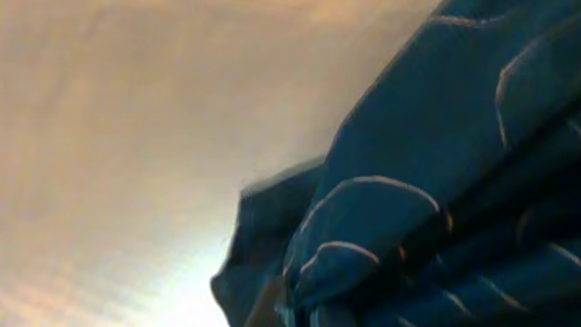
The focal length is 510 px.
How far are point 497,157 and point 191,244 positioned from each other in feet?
0.459

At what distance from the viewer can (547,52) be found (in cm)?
20.1

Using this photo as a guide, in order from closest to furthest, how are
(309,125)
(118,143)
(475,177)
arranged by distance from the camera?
1. (475,177)
2. (309,125)
3. (118,143)

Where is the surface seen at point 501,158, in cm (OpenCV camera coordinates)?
(8.5, -0.2, 20.3)

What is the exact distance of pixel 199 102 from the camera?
24.4 centimetres

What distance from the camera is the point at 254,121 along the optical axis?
236mm

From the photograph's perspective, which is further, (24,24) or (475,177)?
(24,24)

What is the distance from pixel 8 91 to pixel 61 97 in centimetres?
3.6

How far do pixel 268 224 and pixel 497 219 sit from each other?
9.7 centimetres

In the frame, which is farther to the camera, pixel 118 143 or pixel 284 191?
pixel 118 143

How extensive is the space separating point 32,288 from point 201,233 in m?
0.098

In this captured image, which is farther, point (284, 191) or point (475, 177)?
point (284, 191)

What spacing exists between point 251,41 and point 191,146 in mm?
57

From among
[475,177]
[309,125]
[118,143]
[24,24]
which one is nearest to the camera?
[475,177]

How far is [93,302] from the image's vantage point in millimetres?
252

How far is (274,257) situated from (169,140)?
0.250 ft

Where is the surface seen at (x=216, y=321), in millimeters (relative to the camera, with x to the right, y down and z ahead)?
(-33, 71, 234)

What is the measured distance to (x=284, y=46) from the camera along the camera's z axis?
234mm

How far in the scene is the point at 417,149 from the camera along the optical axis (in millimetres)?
213

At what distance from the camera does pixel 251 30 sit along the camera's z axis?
0.240 meters

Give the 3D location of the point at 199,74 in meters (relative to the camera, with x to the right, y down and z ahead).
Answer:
(-0.044, -0.044, 0.245)

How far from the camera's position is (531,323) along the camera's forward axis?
0.202 metres

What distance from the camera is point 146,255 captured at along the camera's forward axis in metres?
0.246
